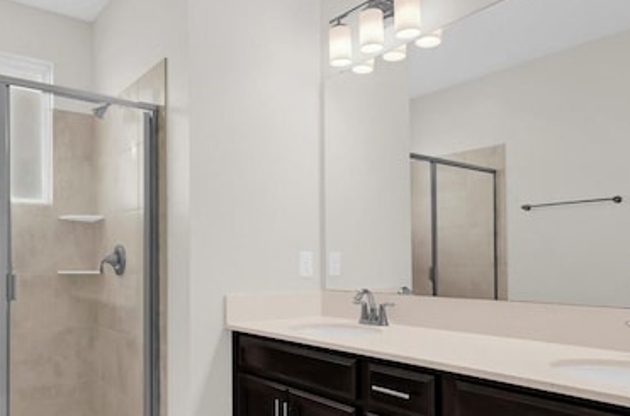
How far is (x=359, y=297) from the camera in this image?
2379 mm

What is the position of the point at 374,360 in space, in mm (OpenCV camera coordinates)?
(189, 495, 1659)

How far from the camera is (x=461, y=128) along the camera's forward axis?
7.14 ft

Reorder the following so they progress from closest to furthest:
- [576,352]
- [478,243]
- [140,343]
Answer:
[576,352] → [478,243] → [140,343]

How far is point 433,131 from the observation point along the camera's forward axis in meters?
2.25

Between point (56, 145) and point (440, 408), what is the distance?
6.75ft

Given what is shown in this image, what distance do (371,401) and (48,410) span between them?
5.44 feet

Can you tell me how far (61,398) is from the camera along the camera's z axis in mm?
2419

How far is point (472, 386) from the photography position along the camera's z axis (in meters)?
1.38

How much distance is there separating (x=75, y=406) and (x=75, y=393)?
0.07 m

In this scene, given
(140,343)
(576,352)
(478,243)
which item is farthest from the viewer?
(140,343)

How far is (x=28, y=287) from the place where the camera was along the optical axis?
2254mm

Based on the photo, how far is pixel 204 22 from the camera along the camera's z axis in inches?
93.6

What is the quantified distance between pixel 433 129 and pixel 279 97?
0.78 m

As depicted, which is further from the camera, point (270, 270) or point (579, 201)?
point (270, 270)

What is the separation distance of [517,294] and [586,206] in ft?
1.23

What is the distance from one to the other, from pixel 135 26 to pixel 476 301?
2244mm

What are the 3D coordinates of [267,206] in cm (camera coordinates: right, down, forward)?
(-23, 0, 250)

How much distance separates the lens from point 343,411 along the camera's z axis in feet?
5.68

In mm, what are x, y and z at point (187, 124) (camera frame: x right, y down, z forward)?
(-560, -356, 2301)

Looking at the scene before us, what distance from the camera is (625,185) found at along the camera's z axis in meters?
1.71

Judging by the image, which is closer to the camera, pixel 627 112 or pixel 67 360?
pixel 627 112

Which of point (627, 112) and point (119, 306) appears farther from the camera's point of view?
point (119, 306)
